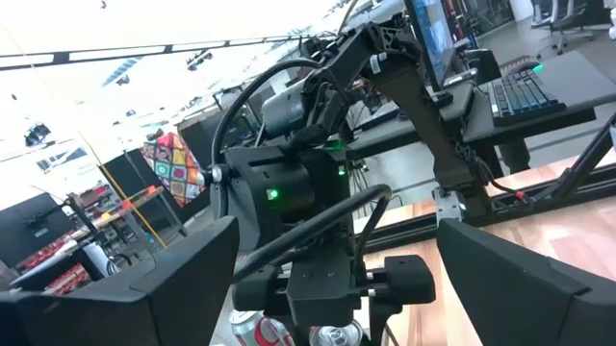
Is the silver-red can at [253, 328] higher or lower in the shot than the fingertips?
In the shot, the silver-red can at [253, 328] appears lower than the fingertips.
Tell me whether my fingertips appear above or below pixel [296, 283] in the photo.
In the photo, the fingertips are above pixel [296, 283].
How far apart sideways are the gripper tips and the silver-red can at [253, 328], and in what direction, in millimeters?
Approximately 87 millimeters to the left.
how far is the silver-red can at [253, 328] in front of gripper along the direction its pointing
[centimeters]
It's 22.0 centimeters.
